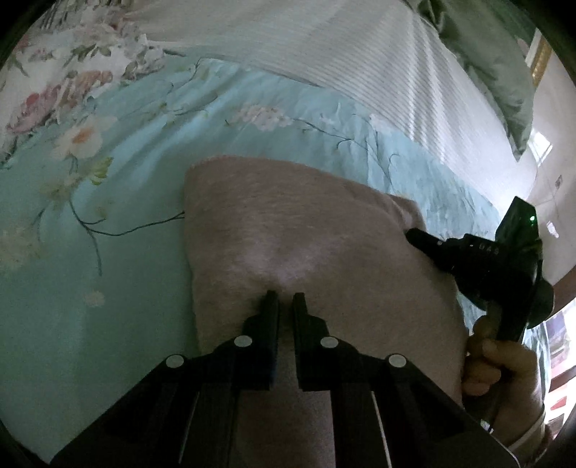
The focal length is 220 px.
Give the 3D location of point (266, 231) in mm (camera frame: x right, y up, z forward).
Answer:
(-10, 6, 133)

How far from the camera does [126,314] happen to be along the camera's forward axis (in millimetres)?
106

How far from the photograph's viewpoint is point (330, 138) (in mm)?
283

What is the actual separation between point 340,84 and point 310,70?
0.06 metres

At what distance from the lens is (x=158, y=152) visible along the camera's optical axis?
179 millimetres

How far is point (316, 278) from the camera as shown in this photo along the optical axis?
4.93 inches

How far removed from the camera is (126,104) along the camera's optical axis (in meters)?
0.20

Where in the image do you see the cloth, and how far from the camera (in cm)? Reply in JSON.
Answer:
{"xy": [306, 230], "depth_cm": 14.2}

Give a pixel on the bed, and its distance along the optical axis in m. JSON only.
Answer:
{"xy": [108, 306], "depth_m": 0.103}

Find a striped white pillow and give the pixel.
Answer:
(360, 54)

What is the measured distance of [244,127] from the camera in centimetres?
23.7

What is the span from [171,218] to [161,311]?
70 millimetres

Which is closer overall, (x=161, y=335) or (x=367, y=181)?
(x=161, y=335)

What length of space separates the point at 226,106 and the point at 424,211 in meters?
0.33

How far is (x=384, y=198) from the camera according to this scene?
0.620ft

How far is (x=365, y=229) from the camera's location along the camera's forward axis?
159mm

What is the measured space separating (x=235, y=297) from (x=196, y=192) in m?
0.08

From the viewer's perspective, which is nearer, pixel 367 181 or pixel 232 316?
pixel 232 316

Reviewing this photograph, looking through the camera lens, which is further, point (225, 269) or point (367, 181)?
point (367, 181)

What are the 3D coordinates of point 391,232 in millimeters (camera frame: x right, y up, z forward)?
(89, 7, 169)
